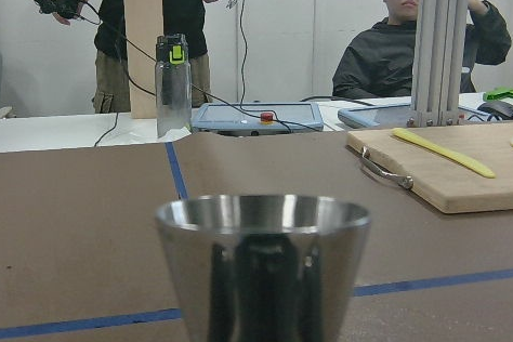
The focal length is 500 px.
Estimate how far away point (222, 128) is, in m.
1.106
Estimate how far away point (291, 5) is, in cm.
266.8
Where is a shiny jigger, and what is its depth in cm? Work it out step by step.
Location: (262, 264)
Endpoints: (174, 286), (352, 286)
Apparent size = 352 - 174 = 178 px
True size ~ 7.8 cm
Distance from the camera = focal length * true size / apparent size = 500 * 7.8 / 178 = 21.9 cm
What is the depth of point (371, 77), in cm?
189.4
